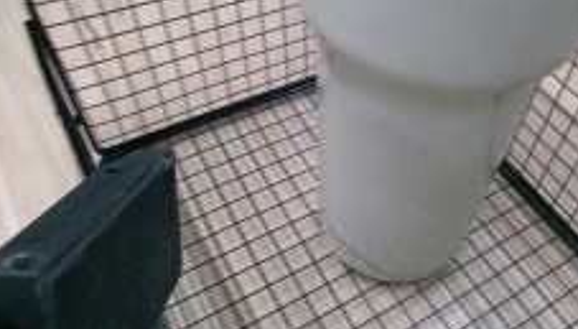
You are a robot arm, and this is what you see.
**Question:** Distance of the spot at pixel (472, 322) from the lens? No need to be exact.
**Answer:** 26 centimetres

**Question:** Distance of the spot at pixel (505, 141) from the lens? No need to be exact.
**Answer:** 19 centimetres

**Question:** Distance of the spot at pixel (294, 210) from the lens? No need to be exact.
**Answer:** 30 centimetres

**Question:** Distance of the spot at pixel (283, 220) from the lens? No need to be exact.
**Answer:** 30 centimetres

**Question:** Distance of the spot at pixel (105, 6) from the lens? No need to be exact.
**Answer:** 42 centimetres

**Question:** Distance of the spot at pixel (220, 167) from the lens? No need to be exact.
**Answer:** 32 centimetres

